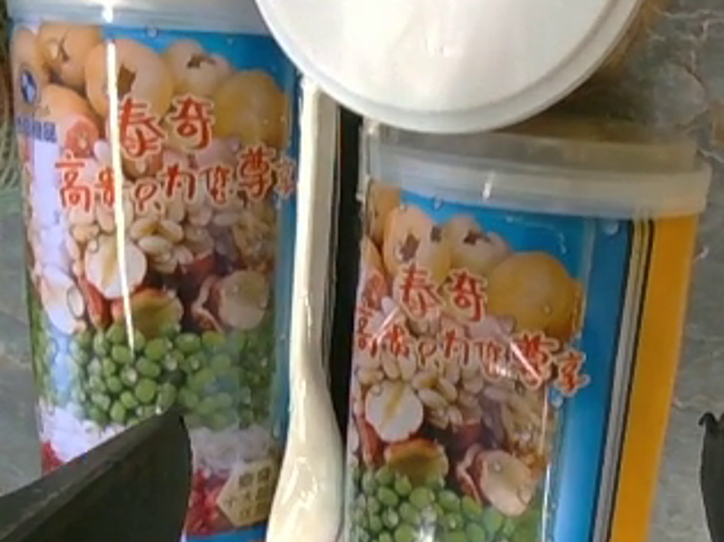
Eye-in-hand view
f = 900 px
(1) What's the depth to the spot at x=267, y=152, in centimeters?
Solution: About 17.9 cm.
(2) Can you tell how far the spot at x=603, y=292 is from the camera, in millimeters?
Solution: About 150 mm.
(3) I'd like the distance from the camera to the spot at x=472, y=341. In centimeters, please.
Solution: About 15.9 cm.
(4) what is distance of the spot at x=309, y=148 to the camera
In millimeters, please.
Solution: About 182 mm.
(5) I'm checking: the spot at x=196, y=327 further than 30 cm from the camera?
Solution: Nope.
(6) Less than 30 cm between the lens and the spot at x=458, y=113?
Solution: Yep.
